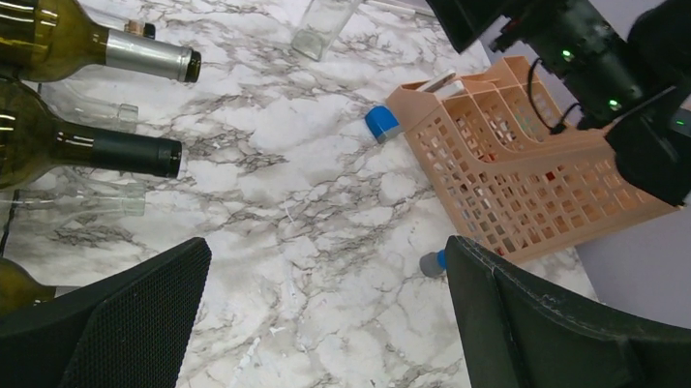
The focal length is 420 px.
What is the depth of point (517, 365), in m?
0.09
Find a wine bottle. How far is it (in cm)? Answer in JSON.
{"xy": [10, 20], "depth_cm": 26.6}
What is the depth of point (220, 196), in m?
0.47
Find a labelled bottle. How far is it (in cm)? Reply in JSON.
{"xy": [8, 291], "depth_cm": 29.1}
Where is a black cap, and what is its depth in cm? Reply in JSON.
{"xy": [193, 69], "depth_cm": 34.4}
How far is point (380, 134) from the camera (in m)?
0.63
